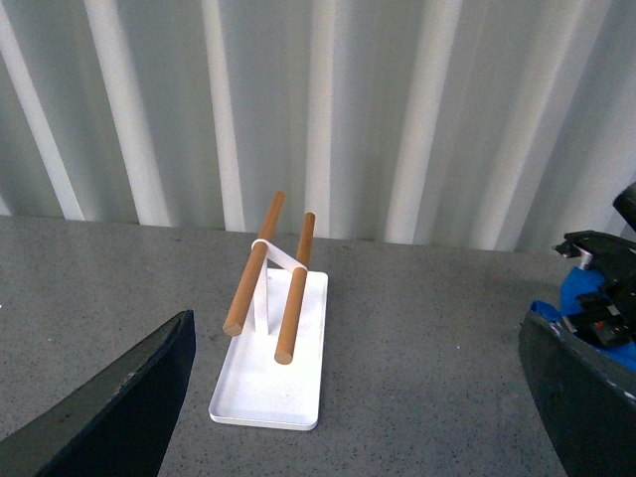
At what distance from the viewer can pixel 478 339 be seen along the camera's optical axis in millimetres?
499

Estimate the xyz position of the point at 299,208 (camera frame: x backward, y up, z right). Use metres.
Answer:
(-0.699, 0.064, -0.032)

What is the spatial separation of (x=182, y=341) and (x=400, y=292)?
1.668ft

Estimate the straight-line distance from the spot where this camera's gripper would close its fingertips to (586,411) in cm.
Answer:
5.2

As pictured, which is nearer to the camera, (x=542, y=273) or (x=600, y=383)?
(x=600, y=383)

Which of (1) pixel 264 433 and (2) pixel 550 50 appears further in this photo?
(2) pixel 550 50

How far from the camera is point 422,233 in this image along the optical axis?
68.2 centimetres

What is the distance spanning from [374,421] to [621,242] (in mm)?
291

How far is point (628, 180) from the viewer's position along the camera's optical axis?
1.914ft

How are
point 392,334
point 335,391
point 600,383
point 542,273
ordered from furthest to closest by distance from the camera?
point 542,273, point 392,334, point 335,391, point 600,383

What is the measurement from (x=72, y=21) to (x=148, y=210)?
292 millimetres

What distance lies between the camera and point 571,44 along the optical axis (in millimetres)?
502

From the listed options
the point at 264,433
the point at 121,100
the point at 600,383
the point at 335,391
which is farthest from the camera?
the point at 121,100

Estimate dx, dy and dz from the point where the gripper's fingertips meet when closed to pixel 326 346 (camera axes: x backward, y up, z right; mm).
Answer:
(-374, -100, 2)

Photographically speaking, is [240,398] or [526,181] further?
[526,181]

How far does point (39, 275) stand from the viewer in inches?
22.22

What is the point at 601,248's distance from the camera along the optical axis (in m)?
0.37

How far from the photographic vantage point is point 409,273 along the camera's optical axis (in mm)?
617

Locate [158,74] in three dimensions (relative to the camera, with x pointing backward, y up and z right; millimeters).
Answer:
(-576, 250, -233)

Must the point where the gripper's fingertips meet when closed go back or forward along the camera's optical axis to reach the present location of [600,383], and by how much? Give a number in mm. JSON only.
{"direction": "back", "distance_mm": 28}

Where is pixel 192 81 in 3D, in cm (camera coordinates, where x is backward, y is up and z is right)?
(-59.8, 24.7, -19.0)

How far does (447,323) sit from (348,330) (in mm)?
134

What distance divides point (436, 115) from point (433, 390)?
0.37 meters

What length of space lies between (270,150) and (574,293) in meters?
0.46

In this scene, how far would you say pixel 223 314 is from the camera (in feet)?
1.69

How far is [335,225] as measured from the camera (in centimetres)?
67.8

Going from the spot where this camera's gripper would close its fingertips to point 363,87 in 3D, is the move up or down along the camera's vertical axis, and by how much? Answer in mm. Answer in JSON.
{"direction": "up", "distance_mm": 245}
